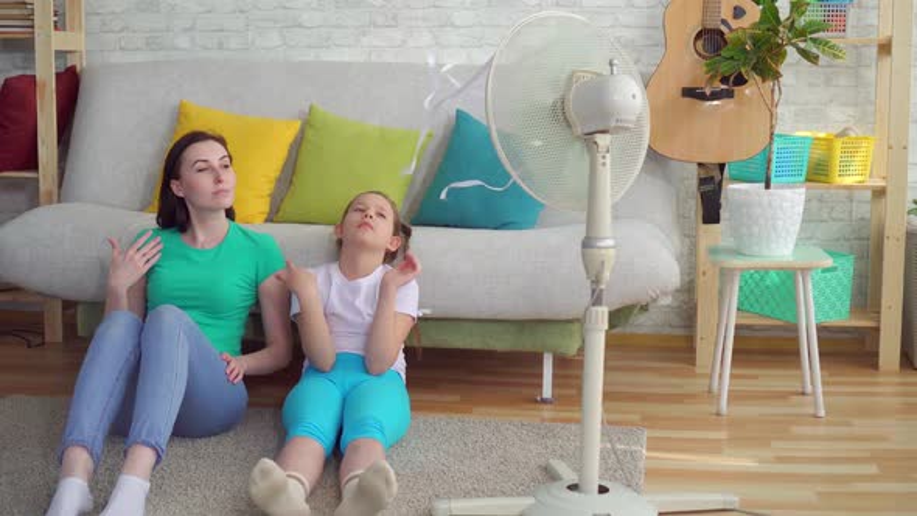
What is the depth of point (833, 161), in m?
3.711
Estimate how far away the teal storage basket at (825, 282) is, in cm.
376.2
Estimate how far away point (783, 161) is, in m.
3.680
